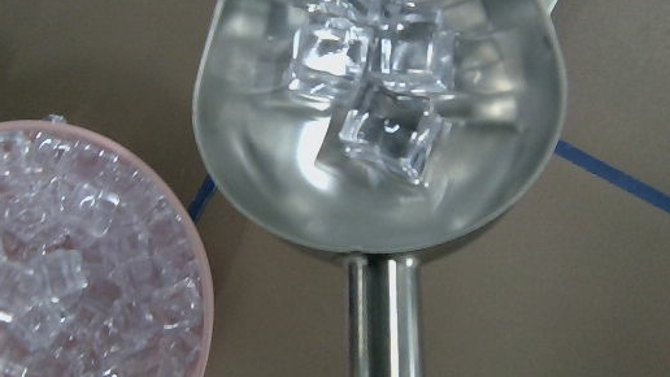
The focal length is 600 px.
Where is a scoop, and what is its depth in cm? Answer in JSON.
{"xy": [273, 159], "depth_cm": 16.3}
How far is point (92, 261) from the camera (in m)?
0.338
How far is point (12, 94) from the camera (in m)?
0.415
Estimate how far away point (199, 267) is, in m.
0.318
